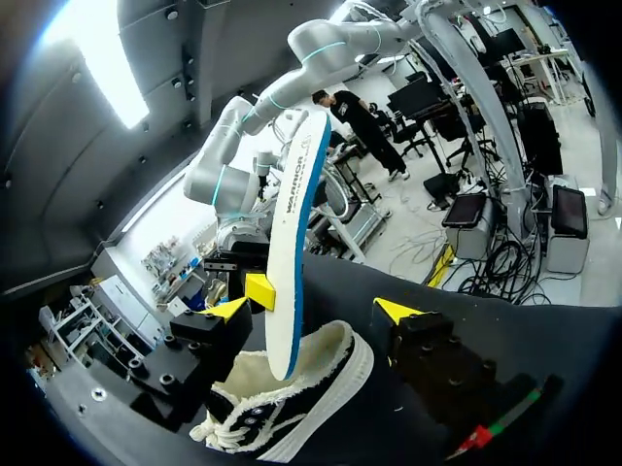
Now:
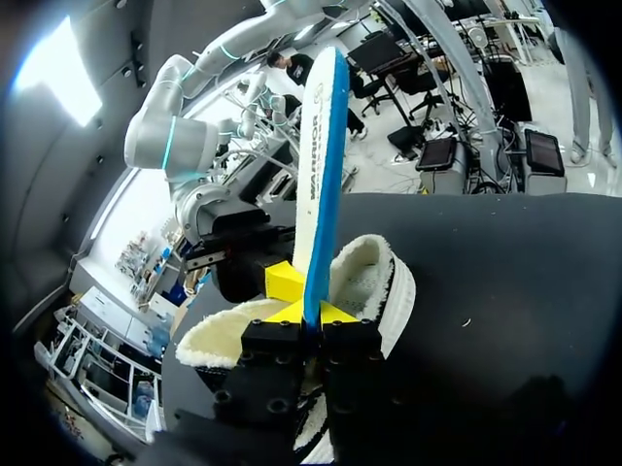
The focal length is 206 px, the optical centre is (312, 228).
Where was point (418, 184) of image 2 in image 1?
[445, 238]
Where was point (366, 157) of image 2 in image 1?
[401, 202]
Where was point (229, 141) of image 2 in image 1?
[268, 173]
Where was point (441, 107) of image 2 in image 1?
[475, 157]
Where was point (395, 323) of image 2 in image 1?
[343, 392]
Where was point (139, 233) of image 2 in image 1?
[171, 238]
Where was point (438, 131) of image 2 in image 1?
[470, 185]
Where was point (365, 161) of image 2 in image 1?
[400, 206]
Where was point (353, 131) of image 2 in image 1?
[392, 172]
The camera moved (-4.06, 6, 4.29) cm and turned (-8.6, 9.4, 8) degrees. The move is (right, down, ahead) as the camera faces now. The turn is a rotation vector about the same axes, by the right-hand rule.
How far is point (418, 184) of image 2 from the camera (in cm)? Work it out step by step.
Match in image 1: (445, 238)
Lens distortion: too large to triangulate
Depth: about 131.0 cm
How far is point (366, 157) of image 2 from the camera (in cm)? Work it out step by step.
Match in image 1: (401, 202)
Lens distortion: too large to triangulate
Depth: about 209.1 cm
